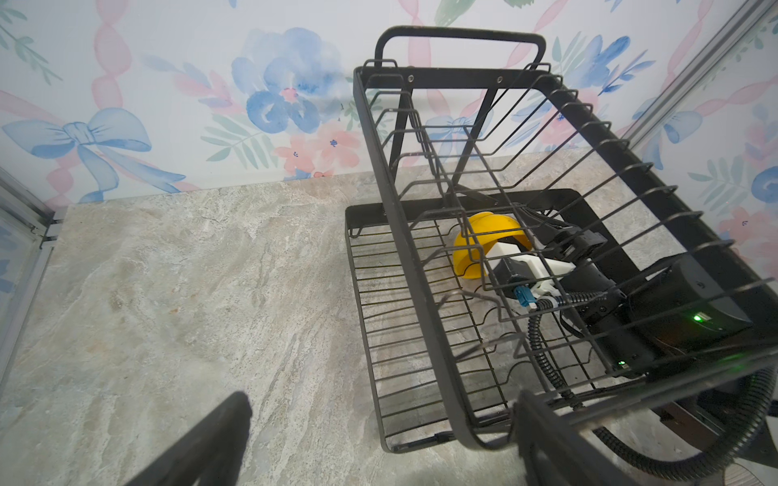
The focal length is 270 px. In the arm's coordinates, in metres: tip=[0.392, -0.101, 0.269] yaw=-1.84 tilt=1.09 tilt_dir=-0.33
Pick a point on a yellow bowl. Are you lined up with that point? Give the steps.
Yellow bowl: pixel (487, 221)
Going straight down, the gripper lands at: (353, 441)
Error right in the image ≈ 0.159 m
Error up in the image ≈ 0.221 m
Image right, in the arm's axes = (cos(yaw), sin(yaw)) = (cos(-1.84), sin(-1.84)) = (-0.266, -0.964)
Image up, in the arm's axes = (-sin(yaw), cos(yaw)) = (0.964, -0.266)
Move = error right × image right + error up × image up = 0.159 × (-0.266, -0.964) + 0.221 × (0.964, -0.266) = (0.171, -0.212) m
New position = tip + move = (0.392, -0.101) + (0.171, -0.212) = (0.563, -0.313) m
Distance to move = √(0.171² + (-0.212)²) = 0.272 m
Lined up (within 0.02 m)? 0.272 ≥ 0.02, so no
